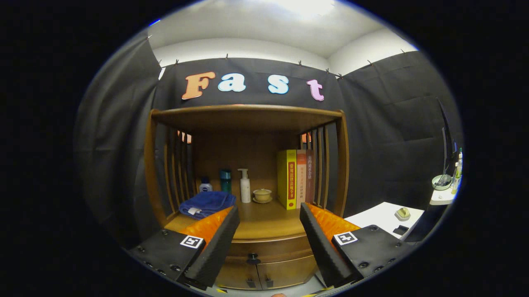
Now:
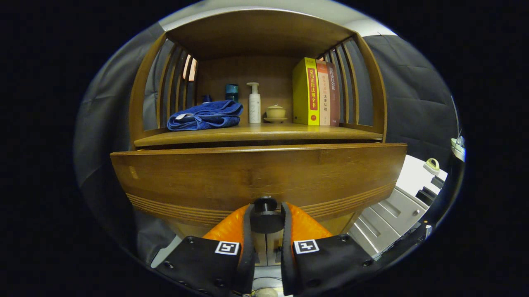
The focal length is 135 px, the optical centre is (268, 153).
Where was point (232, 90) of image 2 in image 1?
[225, 177]
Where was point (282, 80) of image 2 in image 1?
[268, 161]
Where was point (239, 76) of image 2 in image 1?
[231, 159]
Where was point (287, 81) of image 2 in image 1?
[273, 161]
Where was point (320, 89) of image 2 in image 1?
[298, 180]
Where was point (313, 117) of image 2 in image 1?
[291, 204]
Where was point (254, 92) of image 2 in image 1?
[244, 177]
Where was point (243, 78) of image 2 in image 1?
[234, 161]
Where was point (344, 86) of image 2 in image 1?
[318, 175]
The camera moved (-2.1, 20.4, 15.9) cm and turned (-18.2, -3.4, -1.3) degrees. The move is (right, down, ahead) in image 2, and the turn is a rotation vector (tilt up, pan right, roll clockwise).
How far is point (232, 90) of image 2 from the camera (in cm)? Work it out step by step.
Same point in image 1: (225, 177)
Lens distortion: too large to triangulate
Depth by eye ≈ 46.7 cm
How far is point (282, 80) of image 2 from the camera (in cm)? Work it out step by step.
Same point in image 1: (268, 161)
Lens distortion: too large to triangulate
Depth by eye ≈ 51.8 cm
